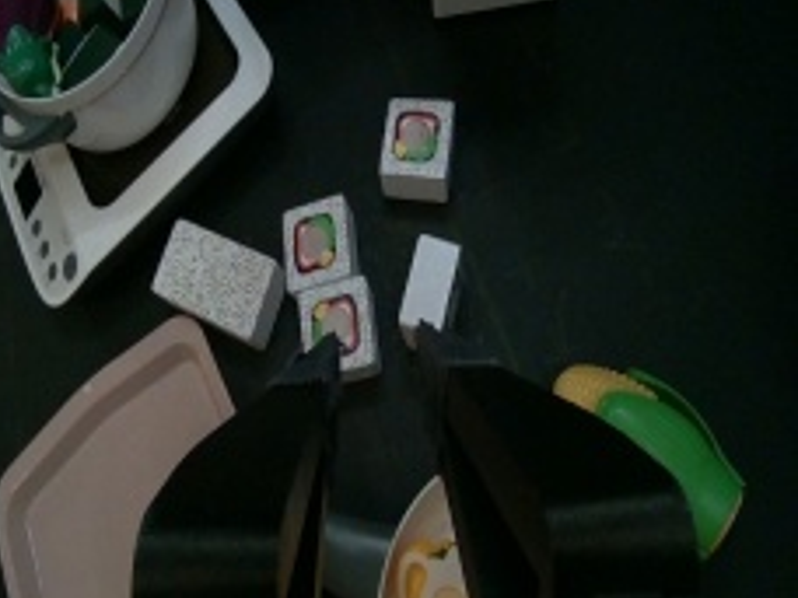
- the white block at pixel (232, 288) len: 7 centimetres
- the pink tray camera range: 31 centimetres
